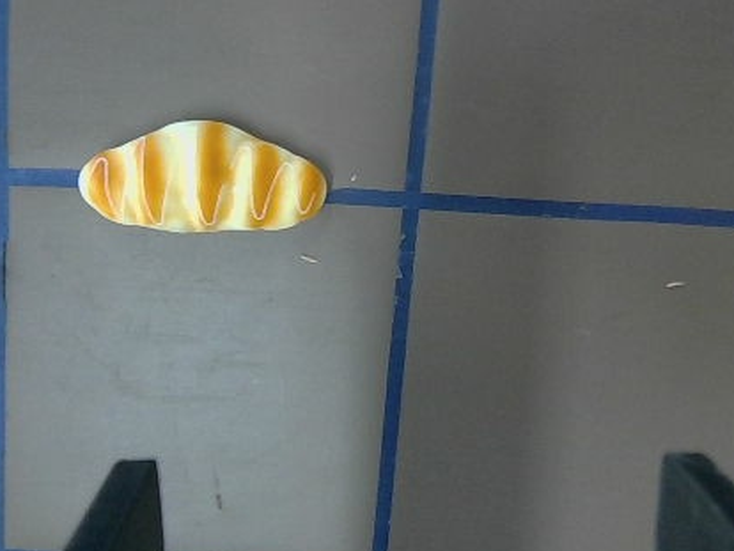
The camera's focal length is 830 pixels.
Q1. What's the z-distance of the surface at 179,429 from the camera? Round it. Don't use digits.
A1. fifty-one centimetres

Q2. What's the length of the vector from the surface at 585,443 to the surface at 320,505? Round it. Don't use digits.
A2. seventeen centimetres

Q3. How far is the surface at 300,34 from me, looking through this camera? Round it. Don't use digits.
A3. forty-seven centimetres

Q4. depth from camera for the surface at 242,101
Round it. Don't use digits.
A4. forty-eight centimetres

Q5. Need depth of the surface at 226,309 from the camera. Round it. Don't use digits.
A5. fifty centimetres

